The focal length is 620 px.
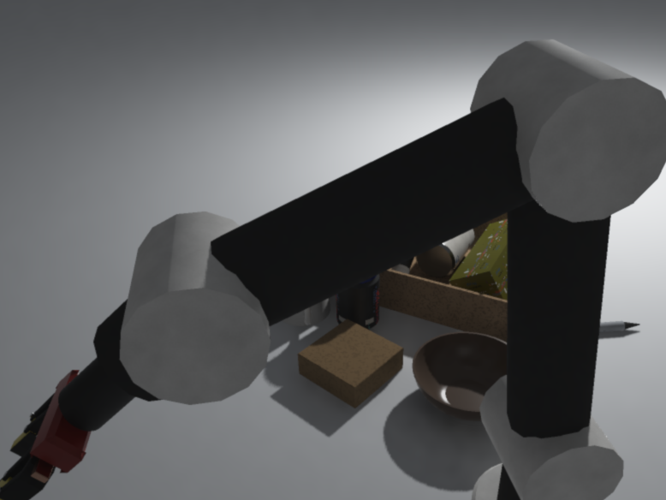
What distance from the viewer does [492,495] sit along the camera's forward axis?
2.219ft

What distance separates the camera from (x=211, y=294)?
0.391 metres

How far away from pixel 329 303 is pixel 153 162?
812mm

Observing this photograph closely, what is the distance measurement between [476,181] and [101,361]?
11.30 inches

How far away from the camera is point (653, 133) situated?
393mm

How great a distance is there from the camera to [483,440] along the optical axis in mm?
787

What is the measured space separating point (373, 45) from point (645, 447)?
217.7cm

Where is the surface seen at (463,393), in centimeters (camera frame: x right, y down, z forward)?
(17.9, 19.7, 85.3)

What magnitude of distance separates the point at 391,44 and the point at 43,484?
2448mm

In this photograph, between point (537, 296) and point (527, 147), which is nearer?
point (527, 147)

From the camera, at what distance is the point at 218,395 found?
0.434m

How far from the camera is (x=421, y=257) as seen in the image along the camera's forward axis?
1.091 m

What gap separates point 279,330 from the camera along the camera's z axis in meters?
0.992

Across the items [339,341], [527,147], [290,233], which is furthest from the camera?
[339,341]

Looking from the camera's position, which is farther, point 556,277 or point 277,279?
point 556,277

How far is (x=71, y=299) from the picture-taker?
42.83 inches

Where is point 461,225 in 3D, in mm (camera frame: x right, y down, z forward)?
(88, -17, 424)
